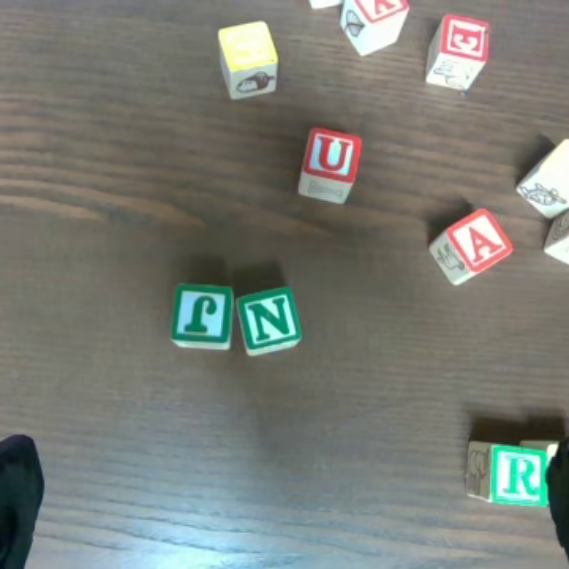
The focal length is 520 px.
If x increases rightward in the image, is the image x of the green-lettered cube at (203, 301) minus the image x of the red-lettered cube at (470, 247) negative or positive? Negative.
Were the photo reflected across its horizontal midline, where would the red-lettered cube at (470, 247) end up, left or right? Right.
